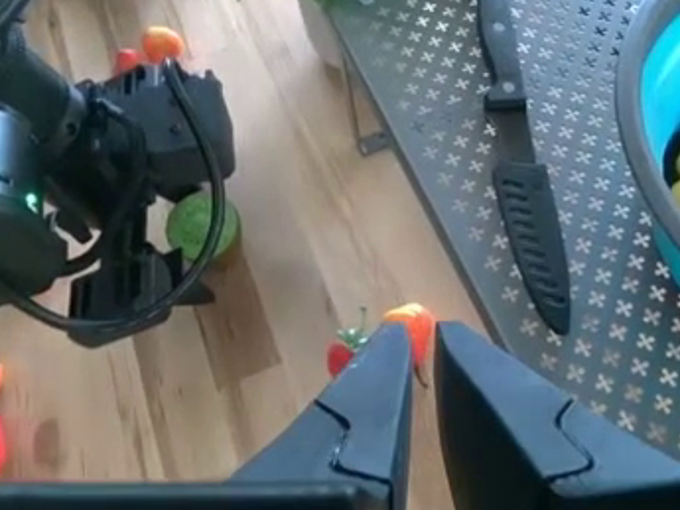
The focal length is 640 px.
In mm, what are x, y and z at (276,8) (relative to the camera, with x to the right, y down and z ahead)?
(-54, -214, 549)

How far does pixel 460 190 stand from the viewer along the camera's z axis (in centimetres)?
29.2

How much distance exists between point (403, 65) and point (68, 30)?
0.375 metres

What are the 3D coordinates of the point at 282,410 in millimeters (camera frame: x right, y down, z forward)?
(-34, 95, 395)

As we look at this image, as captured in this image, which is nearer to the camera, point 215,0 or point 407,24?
point 407,24

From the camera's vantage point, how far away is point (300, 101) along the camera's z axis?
0.500m

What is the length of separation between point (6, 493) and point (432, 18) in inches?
13.41

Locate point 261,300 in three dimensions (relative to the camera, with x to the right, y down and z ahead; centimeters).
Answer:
(-5.2, 3.0, 42.9)

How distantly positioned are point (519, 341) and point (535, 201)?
6.4 centimetres

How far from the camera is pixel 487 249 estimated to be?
0.277 m

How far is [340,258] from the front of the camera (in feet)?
1.428

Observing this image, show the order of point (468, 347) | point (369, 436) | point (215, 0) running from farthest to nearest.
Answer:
1. point (215, 0)
2. point (468, 347)
3. point (369, 436)

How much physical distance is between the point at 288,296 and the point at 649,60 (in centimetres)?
27.0

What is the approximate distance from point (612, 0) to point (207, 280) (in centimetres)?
30.3

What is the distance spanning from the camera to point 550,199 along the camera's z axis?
27.6 cm

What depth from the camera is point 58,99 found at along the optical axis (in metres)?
0.306

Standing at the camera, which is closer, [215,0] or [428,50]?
[428,50]

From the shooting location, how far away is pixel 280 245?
17.54 inches

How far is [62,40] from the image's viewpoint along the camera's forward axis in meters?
0.562

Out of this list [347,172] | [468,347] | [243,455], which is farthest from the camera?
[347,172]

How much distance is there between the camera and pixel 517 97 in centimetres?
29.8

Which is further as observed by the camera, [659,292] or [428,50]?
[428,50]

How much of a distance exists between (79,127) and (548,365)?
0.818 feet
